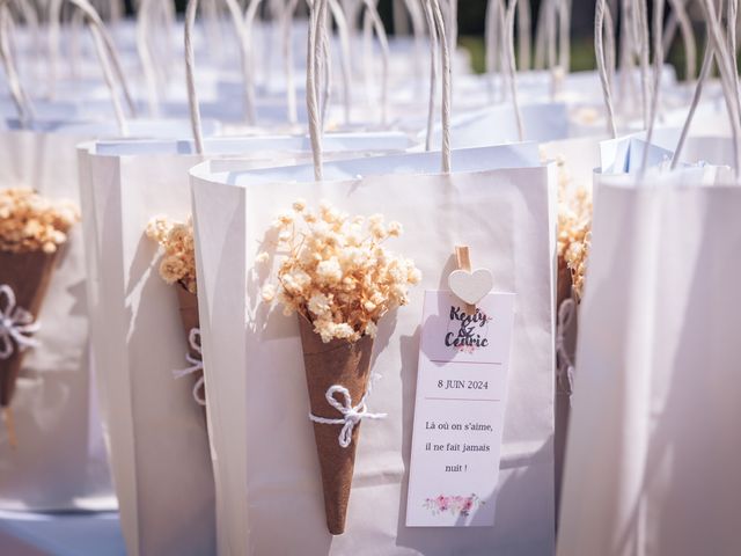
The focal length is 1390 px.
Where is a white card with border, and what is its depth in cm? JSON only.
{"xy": [460, 409], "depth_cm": 74.7}
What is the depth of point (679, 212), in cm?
64.6
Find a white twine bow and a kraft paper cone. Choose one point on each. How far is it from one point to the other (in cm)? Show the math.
White twine bow: pixel (560, 345), depth ~ 81.9 cm
Kraft paper cone: pixel (327, 437), depth ~ 73.2 cm
Difference in the image plane ~ 14.2 cm
Depth difference = 81.9 - 73.2 = 8.7 cm
Distance = sqrt(difference in the image plane**2 + depth difference**2) = sqrt(14.2**2 + 8.7**2) = 16.7 cm
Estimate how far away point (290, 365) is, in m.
0.736
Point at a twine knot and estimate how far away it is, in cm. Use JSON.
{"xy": [345, 412], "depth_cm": 72.5}
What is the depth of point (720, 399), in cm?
66.6
